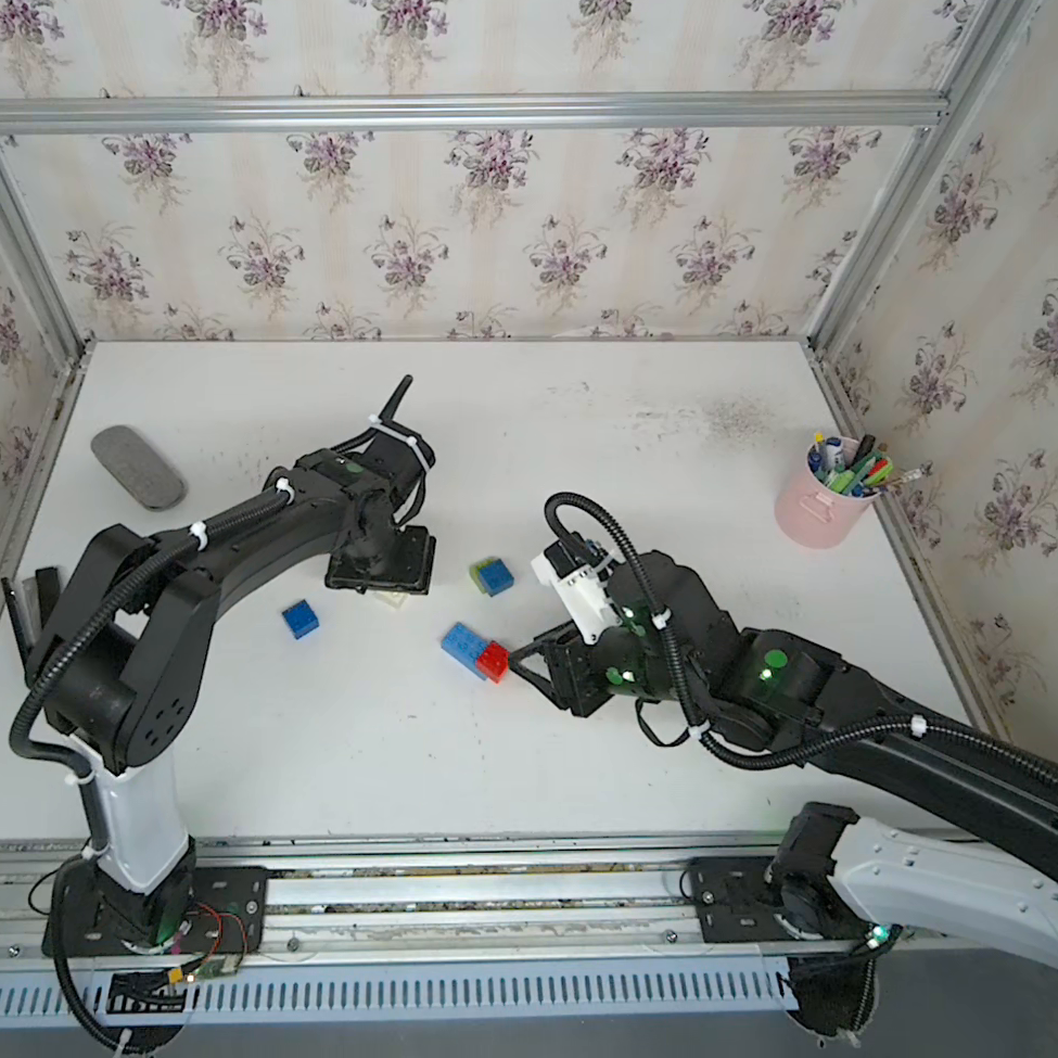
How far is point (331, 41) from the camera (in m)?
0.932
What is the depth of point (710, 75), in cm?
96.5
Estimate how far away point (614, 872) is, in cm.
77.7
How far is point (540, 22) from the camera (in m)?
0.917
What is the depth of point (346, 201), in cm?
108.3
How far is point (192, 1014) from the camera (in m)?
0.696
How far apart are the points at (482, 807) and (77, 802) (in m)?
0.435
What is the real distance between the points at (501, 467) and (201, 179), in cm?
55.8
